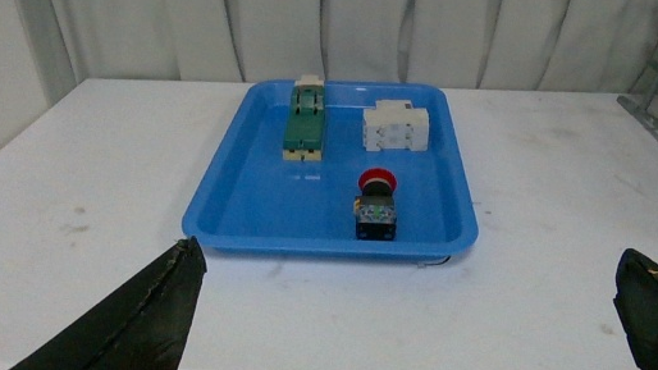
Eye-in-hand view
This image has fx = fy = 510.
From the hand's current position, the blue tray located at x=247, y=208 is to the left.
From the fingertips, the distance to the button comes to 37.3 cm.
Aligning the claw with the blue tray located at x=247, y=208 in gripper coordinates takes 11.8 cm left and 25.1 cm down.
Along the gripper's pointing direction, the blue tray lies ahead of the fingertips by 33.5 cm.
